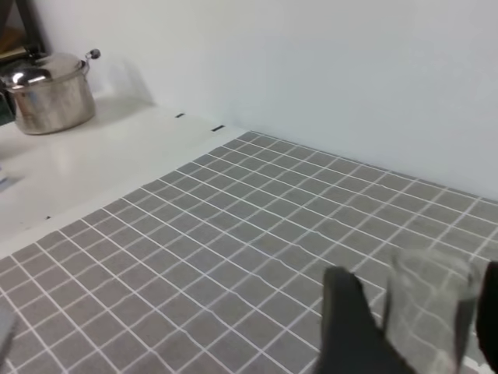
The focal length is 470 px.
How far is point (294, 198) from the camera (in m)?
0.745
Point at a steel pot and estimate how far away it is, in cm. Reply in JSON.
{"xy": [47, 89], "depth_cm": 112.5}
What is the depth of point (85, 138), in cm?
110.7
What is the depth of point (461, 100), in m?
0.644
